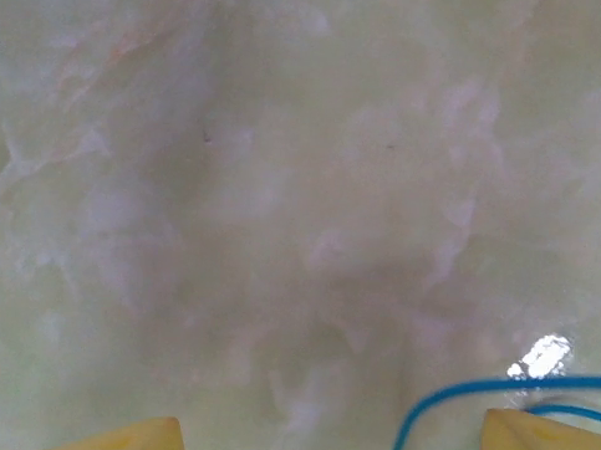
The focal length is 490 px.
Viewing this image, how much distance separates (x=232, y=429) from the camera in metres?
0.118

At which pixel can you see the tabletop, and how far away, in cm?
(233, 199), 12.0 cm

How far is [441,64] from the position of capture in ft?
0.382

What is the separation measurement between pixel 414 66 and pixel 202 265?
0.071 m

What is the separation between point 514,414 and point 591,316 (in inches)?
1.73

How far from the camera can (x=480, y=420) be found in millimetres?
112

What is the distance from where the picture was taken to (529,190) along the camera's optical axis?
0.114 meters

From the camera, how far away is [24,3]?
0.126 meters

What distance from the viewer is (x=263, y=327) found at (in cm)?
11.8

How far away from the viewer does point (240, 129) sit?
0.120 m

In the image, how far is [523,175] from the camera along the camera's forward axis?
0.114m

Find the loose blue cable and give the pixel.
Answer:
(544, 382)

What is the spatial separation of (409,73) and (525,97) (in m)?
0.028

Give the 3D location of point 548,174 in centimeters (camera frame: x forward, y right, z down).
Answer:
(11.3, 5.9, -1.2)

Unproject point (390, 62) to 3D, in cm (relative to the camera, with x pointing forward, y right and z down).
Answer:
(11.8, 2.2, -3.9)
